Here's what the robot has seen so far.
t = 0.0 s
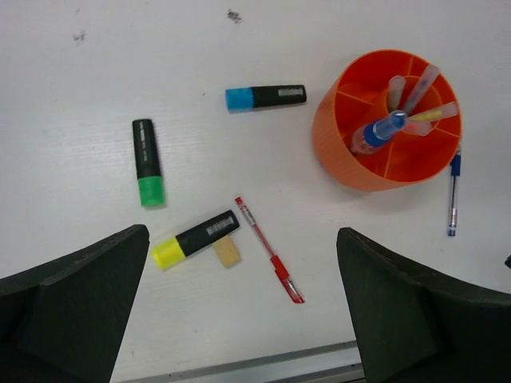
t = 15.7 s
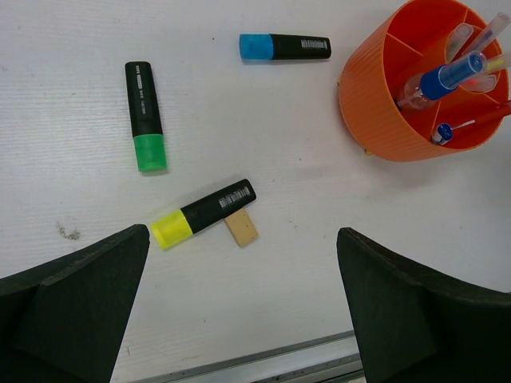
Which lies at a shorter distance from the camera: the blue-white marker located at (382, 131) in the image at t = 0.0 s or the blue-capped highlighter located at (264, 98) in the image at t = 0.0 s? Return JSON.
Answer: {"answer": "blue-white marker"}
